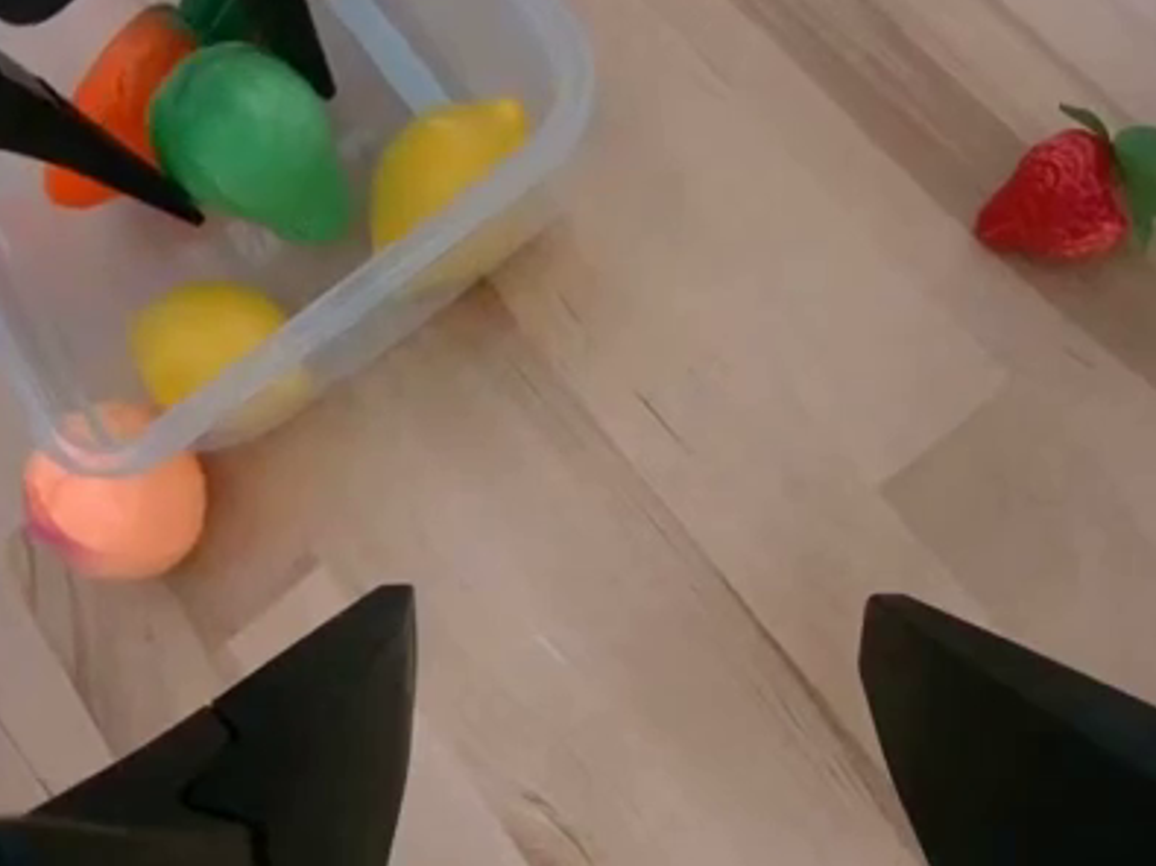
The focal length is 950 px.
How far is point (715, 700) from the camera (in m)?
0.26
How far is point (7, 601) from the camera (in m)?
0.32
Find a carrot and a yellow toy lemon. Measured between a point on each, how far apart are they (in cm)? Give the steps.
Carrot: pixel (153, 39), depth ~ 28.3 cm
Yellow toy lemon: pixel (460, 138), depth ~ 25.2 cm
Gap across the image ~ 10.3 cm
Depth gap = 28.3 - 25.2 = 3.1 cm
Total distance = sqrt(gap across the image**2 + depth gap**2) = sqrt(10.3**2 + 3.1**2) = 10.8 cm
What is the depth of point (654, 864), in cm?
25.6
